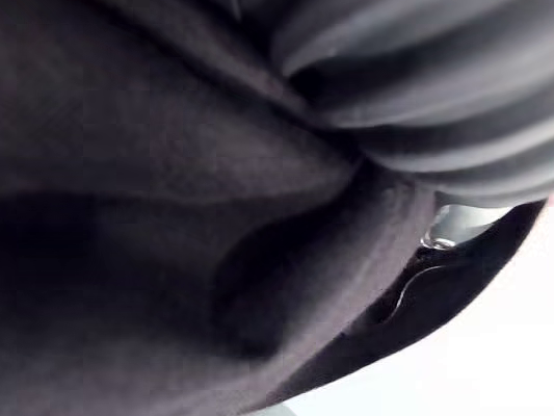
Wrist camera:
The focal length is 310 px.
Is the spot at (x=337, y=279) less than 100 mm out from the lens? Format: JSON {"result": true}
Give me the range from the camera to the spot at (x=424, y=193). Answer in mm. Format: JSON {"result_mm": 69}
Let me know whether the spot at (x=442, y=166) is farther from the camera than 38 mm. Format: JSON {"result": true}
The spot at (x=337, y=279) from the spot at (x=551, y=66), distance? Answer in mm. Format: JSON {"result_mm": 48}
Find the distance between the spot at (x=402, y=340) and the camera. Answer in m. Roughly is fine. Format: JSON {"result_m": 0.10}
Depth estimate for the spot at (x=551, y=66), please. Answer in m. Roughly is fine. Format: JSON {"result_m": 0.05}
